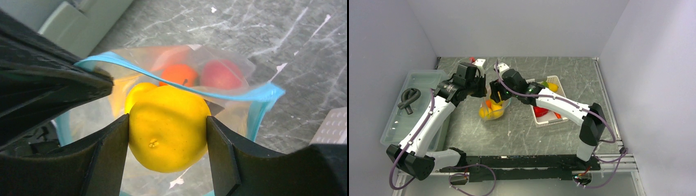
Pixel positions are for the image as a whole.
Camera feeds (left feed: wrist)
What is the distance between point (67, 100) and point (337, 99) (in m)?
0.392

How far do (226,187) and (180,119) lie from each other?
5.6cm

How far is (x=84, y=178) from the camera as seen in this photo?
2.80 inches

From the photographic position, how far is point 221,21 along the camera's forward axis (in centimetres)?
36.2

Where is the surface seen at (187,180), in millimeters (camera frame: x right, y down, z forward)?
(20, 162, 343)

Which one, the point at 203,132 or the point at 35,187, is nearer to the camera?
the point at 35,187

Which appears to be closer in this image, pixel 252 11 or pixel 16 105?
pixel 16 105

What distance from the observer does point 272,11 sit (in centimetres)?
34.1

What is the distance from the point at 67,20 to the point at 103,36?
0.112m

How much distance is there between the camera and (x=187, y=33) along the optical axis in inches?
14.84

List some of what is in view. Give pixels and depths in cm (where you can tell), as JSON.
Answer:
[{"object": "clear floppy plastic bag", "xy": [238, 65]}, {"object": "yellow round toy fruit", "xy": [166, 141], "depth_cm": 12.9}]

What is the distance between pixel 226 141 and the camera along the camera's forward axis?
89 mm

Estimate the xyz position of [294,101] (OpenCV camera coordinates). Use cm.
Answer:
(21.1, 0.8, 31.5)

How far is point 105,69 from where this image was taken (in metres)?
0.118

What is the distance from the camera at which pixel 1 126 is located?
0.093m

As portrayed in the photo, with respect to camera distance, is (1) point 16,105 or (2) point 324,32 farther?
(2) point 324,32

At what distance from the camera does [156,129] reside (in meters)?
0.129

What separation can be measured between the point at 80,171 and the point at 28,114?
0.201 feet
